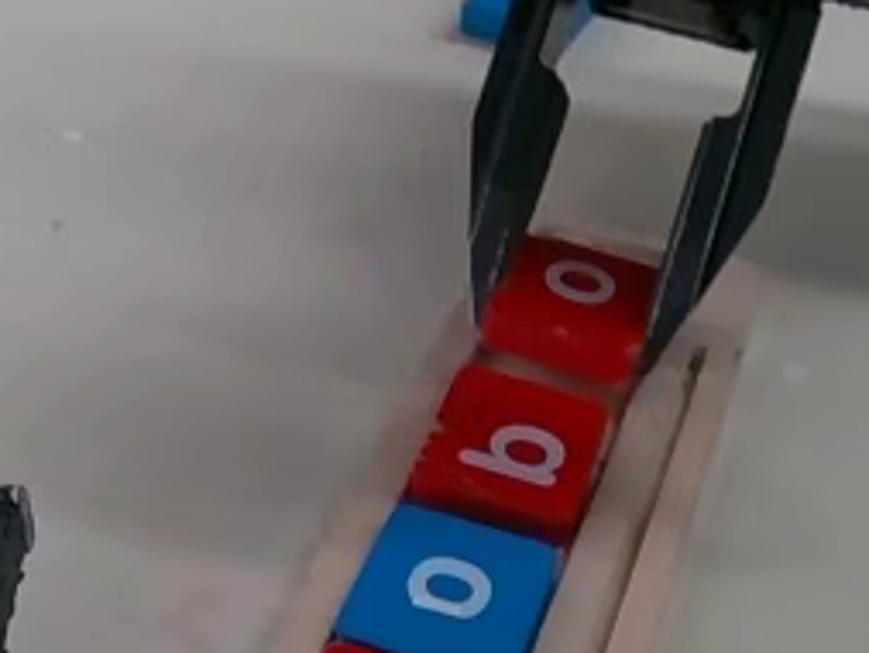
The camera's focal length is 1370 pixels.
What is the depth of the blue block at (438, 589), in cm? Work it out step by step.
True span ≈ 3.1 cm
Opposite edges: (365, 563), (537, 624)
Span in the image = √((537 − 365)² + (624 − 563)²) = 182 px
Depth = focal length × true span ÷ span in the image = 1370 × 3.1 ÷ 182 = 23.3 cm
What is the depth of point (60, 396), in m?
0.259
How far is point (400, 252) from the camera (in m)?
0.292
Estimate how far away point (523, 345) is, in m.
0.268
